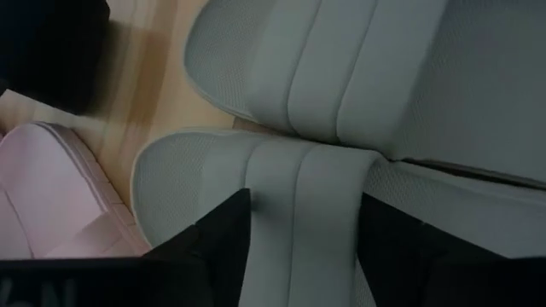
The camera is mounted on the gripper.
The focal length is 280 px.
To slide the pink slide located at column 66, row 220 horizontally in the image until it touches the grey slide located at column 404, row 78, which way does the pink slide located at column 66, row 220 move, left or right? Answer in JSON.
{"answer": "right"}
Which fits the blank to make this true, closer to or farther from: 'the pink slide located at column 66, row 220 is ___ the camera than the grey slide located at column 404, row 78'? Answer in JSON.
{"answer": "farther from"}
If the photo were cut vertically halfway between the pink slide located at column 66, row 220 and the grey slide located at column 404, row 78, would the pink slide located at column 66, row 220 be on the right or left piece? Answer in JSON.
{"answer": "left"}
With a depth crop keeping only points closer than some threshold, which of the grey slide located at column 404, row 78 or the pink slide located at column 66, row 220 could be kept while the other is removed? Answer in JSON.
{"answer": "the grey slide"}
